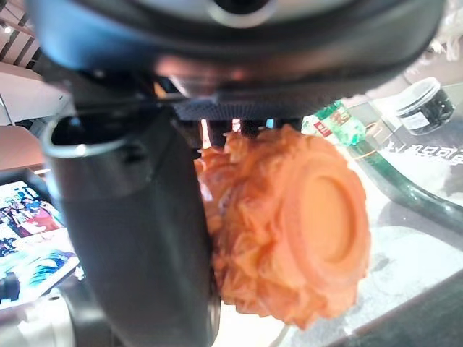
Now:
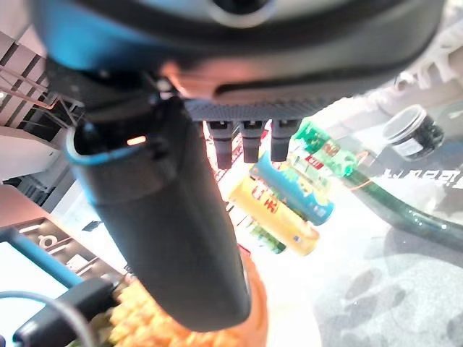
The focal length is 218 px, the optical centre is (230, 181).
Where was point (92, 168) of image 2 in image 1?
on the gripper
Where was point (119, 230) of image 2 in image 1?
on the gripper
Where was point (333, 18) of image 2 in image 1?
on the gripper
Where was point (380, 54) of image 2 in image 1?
on the gripper
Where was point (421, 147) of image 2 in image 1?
[427, 122]
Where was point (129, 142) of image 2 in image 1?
moved
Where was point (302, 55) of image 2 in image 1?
on the gripper
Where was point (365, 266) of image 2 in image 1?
hidden
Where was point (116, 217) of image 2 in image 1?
on the gripper
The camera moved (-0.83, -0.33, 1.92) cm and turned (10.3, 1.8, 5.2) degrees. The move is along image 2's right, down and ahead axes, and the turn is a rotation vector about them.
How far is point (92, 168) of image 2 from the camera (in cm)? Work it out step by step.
Match in image 1: it moves with the camera, so can't triangulate
Estimated depth ≈ 5.8 cm
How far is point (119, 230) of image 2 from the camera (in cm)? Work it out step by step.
Match in image 1: it moves with the camera, so can't triangulate
Estimated depth ≈ 7.0 cm
